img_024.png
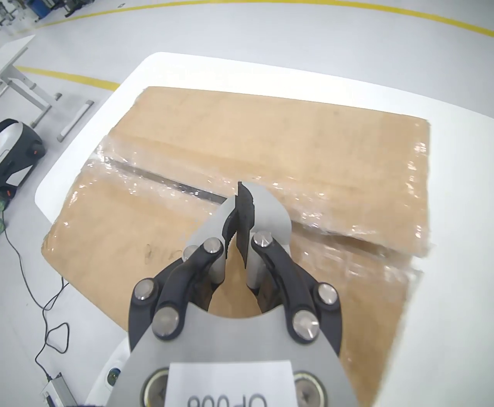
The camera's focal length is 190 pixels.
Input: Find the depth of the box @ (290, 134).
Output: 160 mm
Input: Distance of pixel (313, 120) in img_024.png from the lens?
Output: 161 mm
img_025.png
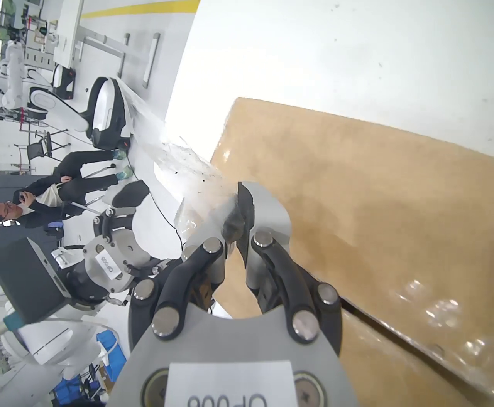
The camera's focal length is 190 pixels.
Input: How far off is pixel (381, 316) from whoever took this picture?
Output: 117 mm
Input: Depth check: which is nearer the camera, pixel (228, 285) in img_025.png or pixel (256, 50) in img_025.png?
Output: Pixel (228, 285) in img_025.png
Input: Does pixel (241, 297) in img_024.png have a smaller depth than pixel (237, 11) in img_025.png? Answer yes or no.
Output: Yes
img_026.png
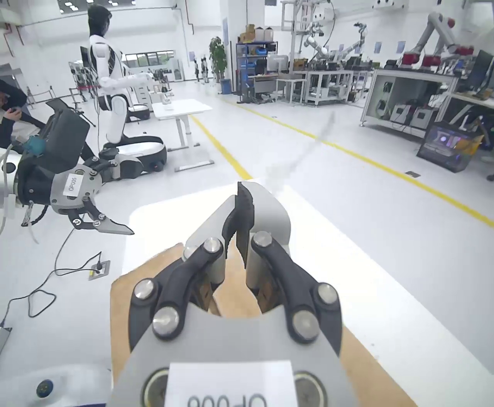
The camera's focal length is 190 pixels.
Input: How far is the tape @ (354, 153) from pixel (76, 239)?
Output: 2942 mm
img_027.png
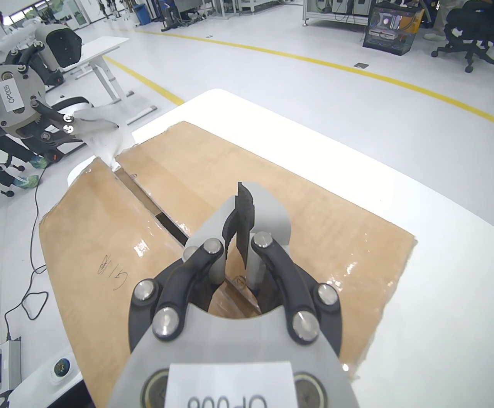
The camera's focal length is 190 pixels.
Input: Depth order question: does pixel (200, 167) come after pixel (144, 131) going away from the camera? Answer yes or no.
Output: No
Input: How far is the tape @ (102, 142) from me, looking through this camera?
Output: 228 mm
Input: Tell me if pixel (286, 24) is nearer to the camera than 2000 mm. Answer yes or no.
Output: No
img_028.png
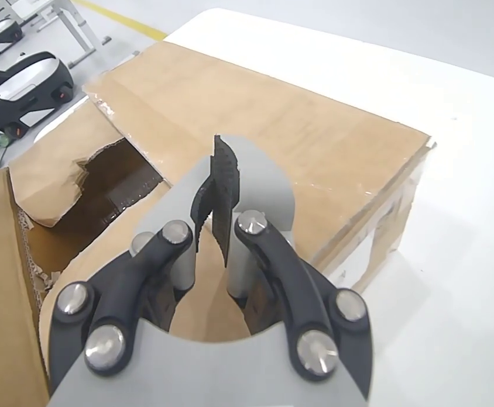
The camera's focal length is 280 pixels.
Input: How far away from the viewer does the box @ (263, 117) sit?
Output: 189 mm
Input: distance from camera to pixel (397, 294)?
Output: 269 mm
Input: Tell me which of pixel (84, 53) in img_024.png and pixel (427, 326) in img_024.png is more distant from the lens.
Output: Pixel (84, 53) in img_024.png
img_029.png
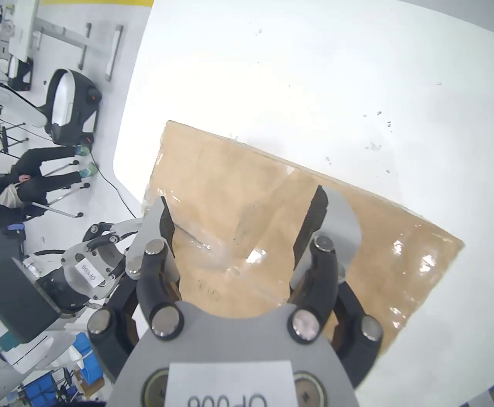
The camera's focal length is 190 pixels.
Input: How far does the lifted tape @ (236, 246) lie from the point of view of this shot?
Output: 194 mm
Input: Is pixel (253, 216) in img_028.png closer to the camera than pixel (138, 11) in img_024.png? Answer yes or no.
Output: Yes
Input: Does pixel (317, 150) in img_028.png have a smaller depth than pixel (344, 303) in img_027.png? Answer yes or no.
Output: No
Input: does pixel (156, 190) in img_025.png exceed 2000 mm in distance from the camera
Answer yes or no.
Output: No
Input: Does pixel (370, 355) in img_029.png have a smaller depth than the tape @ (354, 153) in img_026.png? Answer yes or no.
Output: Yes
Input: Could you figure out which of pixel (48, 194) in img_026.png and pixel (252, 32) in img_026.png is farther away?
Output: Pixel (252, 32) in img_026.png
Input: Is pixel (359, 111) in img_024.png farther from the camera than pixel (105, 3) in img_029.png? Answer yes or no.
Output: No
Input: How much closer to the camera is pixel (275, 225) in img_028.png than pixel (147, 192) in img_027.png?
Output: 92 mm
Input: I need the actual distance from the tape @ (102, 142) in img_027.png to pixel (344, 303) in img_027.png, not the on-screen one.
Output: 298 mm
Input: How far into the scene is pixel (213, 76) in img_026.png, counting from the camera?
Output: 6076 mm
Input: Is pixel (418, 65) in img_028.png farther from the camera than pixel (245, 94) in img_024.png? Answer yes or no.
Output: Yes
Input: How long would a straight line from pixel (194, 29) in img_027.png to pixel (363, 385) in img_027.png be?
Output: 5234 mm
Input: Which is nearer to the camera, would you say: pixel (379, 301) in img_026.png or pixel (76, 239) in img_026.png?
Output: Pixel (379, 301) in img_026.png
